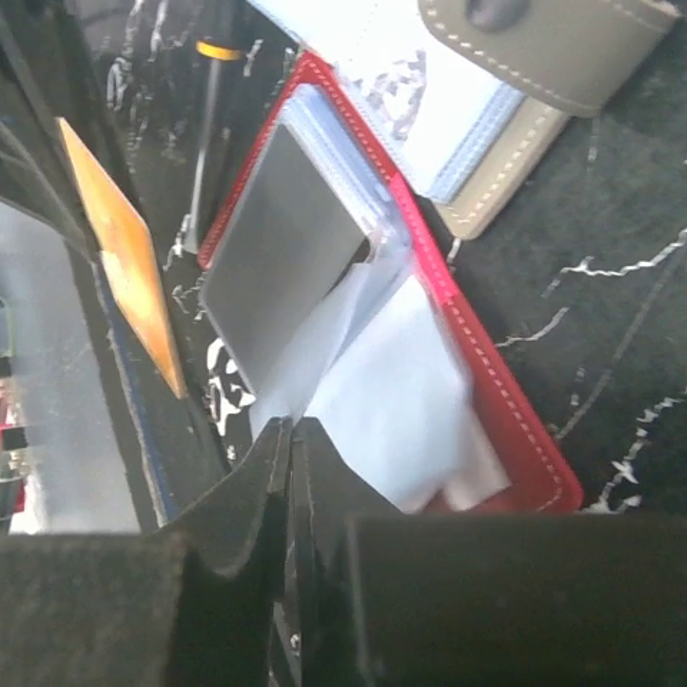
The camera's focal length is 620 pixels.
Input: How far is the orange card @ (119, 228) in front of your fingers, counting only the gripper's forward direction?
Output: Still 0.063 m.
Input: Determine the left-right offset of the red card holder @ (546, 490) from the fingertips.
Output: Probably 0.064 m right.
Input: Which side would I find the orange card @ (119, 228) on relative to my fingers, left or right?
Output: I'm going with left.
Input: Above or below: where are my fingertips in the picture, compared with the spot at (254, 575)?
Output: In the picture, the fingertips are above the spot at (254, 575).
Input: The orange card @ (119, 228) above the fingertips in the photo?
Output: Yes.
